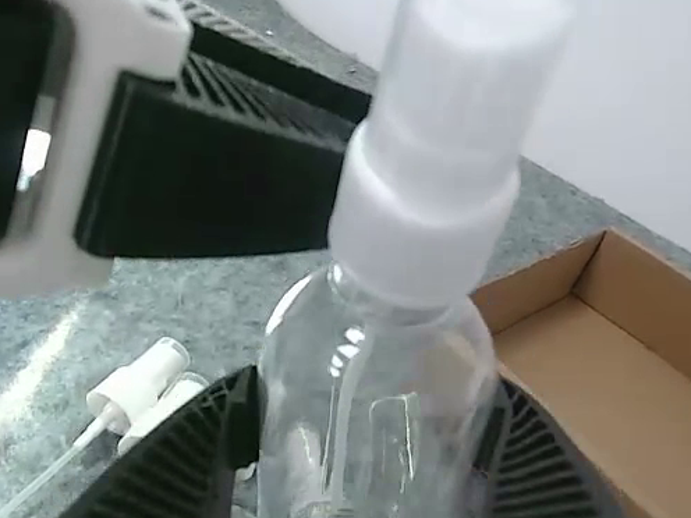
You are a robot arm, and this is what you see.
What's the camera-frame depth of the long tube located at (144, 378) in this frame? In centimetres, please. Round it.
About 26 centimetres.
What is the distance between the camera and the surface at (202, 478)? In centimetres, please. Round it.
About 10 centimetres.
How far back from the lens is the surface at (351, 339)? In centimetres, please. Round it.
About 10 centimetres.
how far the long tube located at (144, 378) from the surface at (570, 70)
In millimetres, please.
About 438 millimetres.
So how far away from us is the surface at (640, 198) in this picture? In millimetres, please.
About 531 millimetres.
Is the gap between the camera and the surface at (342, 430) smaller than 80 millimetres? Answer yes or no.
No.
